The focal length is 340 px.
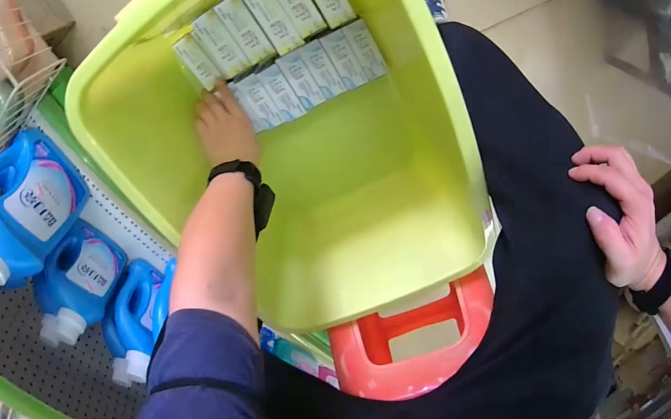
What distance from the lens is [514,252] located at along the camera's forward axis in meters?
0.304

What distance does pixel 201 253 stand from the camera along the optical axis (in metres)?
0.281

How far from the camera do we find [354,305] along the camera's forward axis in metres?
0.531

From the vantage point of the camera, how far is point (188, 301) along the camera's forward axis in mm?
247

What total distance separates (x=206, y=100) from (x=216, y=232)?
0.891ft

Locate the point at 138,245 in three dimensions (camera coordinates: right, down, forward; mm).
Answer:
(-374, 72, 565)

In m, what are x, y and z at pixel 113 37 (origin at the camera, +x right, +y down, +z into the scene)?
(-0.202, -0.157, 0.229)

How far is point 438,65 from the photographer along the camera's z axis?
27.9 centimetres

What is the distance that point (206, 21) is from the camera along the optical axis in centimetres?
35.7

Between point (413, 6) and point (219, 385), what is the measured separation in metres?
0.327

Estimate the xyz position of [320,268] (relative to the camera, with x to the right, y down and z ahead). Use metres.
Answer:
(-0.027, 0.107, 0.605)

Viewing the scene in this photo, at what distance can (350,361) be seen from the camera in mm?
498

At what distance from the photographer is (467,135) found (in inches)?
12.93

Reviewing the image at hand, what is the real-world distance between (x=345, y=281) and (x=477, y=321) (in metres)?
0.232

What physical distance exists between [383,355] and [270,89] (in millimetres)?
645

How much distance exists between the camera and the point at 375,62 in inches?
18.67
